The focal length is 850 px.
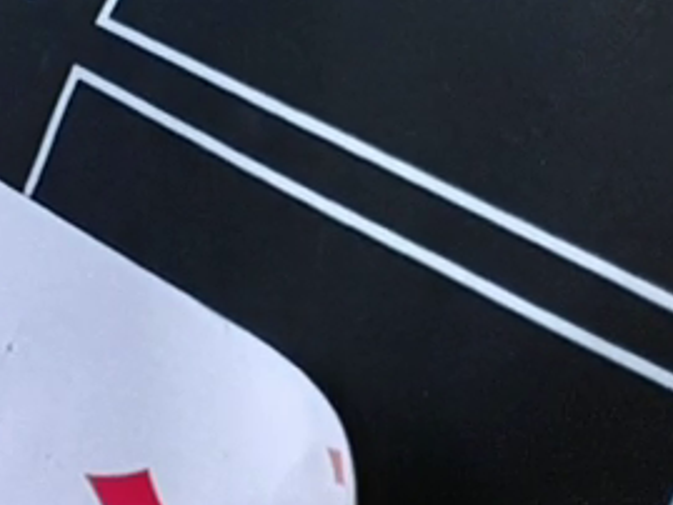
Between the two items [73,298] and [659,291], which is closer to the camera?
[659,291]

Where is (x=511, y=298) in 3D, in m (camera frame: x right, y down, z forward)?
(0.019, 0.005, 0.094)

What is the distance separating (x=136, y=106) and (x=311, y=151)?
0.026 m

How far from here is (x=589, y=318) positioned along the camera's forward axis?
0.091 meters

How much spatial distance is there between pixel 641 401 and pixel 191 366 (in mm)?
54

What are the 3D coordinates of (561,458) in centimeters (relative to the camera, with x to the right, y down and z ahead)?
(2.5, 2.4, 9.3)

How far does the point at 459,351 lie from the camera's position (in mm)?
96

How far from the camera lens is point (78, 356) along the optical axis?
0.112m

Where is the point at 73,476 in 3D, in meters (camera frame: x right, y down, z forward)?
(-0.036, 0.032, 0.113)

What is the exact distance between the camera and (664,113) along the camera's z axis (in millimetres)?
88

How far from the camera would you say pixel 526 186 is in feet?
0.305

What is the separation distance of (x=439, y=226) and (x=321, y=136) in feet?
0.058

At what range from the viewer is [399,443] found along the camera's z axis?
0.324 feet

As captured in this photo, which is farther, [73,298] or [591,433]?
[73,298]

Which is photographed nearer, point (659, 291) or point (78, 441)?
point (659, 291)

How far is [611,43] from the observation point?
0.089 meters

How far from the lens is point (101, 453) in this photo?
0.111 metres

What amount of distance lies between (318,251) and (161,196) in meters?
0.023

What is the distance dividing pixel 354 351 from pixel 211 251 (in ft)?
0.072

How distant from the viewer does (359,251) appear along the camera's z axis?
0.100 m
